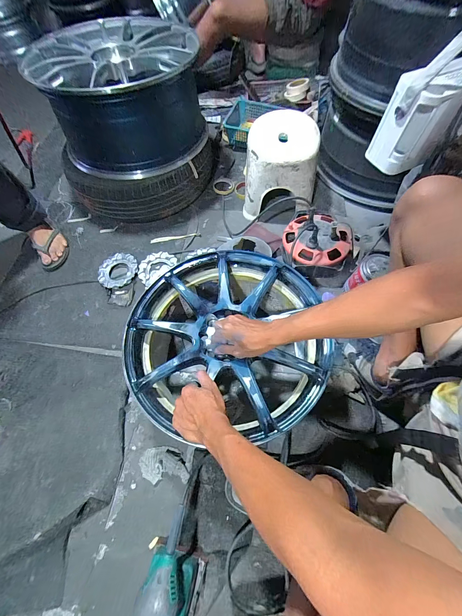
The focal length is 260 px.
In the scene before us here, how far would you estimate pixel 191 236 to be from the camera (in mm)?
928

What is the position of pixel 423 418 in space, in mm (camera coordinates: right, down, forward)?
(297, 171, 399)

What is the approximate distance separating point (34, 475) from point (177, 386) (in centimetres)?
38.6

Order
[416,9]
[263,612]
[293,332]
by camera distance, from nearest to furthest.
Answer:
[293,332] < [263,612] < [416,9]

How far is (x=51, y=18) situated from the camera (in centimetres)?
153.4

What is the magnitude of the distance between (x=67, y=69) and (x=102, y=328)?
69.7cm

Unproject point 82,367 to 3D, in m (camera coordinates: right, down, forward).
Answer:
(-0.419, 0.167, 0.727)

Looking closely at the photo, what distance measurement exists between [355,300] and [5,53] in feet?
8.475

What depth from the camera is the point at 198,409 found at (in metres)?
0.436

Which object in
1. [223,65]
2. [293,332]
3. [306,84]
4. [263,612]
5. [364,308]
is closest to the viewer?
[364,308]

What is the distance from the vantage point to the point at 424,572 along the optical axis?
0.164m

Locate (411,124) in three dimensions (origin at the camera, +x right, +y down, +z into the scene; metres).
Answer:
(0.362, -0.367, 0.517)

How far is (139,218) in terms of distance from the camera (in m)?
0.942

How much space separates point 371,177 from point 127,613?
1.295 metres

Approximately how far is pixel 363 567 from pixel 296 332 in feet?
0.968

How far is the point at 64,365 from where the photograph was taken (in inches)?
28.75

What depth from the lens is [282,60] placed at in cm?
110.8

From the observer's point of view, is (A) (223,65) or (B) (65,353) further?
(A) (223,65)

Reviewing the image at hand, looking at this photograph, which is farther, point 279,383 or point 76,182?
point 76,182

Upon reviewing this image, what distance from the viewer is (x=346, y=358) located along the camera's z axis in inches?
26.75

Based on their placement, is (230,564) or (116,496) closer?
(230,564)

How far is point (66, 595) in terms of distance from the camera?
1.711 ft

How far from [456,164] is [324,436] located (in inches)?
26.50
